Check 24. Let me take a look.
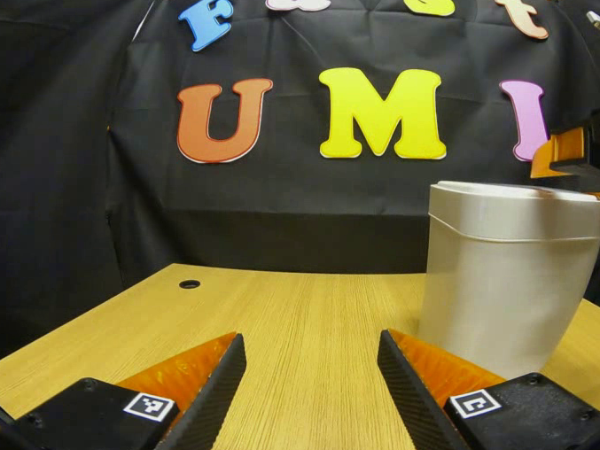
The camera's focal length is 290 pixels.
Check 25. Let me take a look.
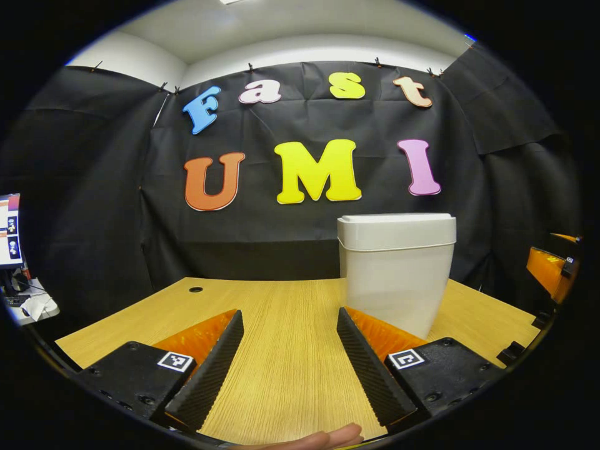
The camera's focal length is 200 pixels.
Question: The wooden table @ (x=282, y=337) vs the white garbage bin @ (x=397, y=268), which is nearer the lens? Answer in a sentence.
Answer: Comparing the wooden table @ (x=282, y=337) and the white garbage bin @ (x=397, y=268), the smaller distance from the camera belongs to the white garbage bin.

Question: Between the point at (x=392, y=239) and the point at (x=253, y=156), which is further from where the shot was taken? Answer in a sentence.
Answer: As for the point at (x=253, y=156) and the point at (x=392, y=239), the farther away is the point at (x=253, y=156).

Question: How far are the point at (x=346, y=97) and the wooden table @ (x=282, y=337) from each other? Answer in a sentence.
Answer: The distance of the point at (x=346, y=97) from the wooden table @ (x=282, y=337) is about 1114 mm.

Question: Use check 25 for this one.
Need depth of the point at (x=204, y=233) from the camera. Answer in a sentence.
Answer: The point at (x=204, y=233) sits 759 mm from the camera.

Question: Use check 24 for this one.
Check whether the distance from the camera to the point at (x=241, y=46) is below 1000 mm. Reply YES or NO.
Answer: YES

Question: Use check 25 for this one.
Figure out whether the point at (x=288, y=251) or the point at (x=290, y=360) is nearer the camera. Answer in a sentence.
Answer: Between the point at (x=290, y=360) and the point at (x=288, y=251), the one that comes first in depth is the point at (x=290, y=360).

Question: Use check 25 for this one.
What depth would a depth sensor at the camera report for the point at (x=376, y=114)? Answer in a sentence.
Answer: From where the picture was taken, the point at (x=376, y=114) is about 788 mm away.

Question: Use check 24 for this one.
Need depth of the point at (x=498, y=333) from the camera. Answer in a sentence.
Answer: Relative to the camera, the point at (x=498, y=333) sits at a depth of 238 mm.

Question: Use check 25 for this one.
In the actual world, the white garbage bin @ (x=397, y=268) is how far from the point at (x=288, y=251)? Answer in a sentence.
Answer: The 3D distance between the white garbage bin @ (x=397, y=268) and the point at (x=288, y=251) comes to 542 mm.

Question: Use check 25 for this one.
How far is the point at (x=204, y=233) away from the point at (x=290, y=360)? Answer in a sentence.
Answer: As the crow flies, the point at (x=204, y=233) to the point at (x=290, y=360) is 652 mm.

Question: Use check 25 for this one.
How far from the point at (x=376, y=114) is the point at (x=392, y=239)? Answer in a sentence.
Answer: The segment joining the point at (x=392, y=239) and the point at (x=376, y=114) has a length of 870 mm.

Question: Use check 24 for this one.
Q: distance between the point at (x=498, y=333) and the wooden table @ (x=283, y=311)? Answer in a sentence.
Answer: Measured point to point, the point at (x=498, y=333) and the wooden table @ (x=283, y=311) are 385 mm apart.

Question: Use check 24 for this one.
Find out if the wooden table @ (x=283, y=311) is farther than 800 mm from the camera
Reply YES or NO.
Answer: NO

